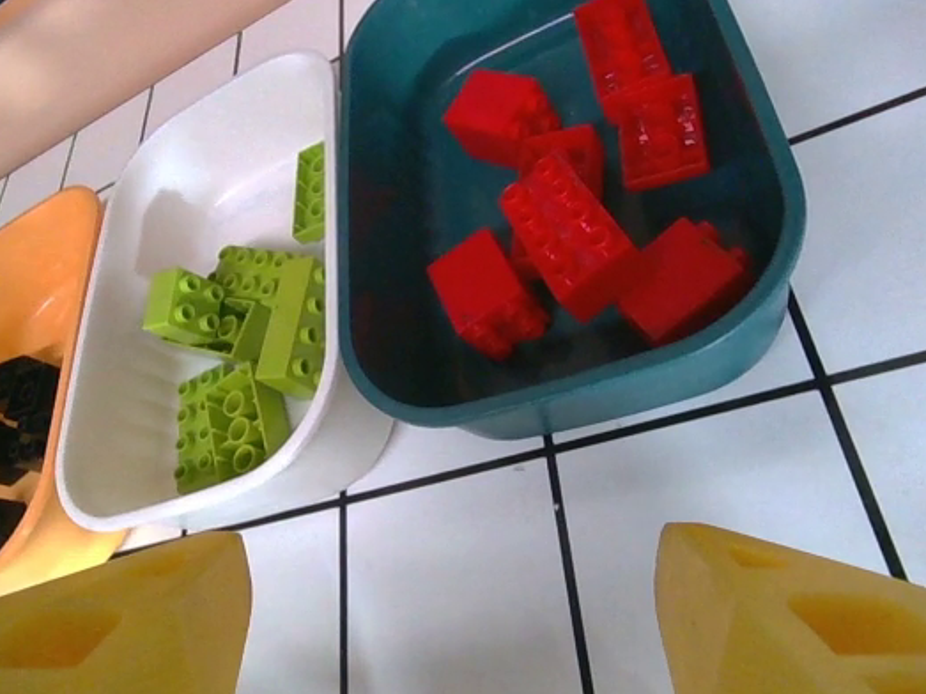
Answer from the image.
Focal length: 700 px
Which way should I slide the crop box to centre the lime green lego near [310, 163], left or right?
left
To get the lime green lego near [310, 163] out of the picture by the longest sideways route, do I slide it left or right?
right
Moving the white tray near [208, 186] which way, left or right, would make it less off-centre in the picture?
right
